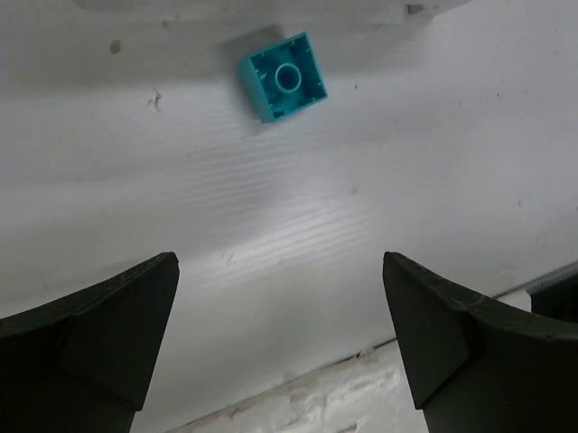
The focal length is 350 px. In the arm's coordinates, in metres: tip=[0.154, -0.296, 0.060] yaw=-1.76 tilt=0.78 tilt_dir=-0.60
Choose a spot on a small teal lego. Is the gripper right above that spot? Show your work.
Small teal lego: pixel (282, 78)
Where the gripper would land: (247, 234)
Error right in the image ≈ 0.014 m
Error up in the image ≈ 0.079 m
Image right, in the arm's axes = (cos(yaw), sin(yaw)) = (cos(-1.76), sin(-1.76)) = (-0.188, -0.982)
Image up, in the arm's axes = (-sin(yaw), cos(yaw)) = (0.982, -0.188)
Move = error right × image right + error up × image up = 0.014 × (-0.188, -0.982) + 0.079 × (0.982, -0.188) = (0.075, -0.029) m
New position = tip + move = (0.154, -0.296) + (0.075, -0.029) = (0.229, -0.325) m
Distance to move = √(0.075² + (-0.029)²) = 0.080 m
Lined up (within 0.02 m)? 0.080 ≥ 0.02, so no
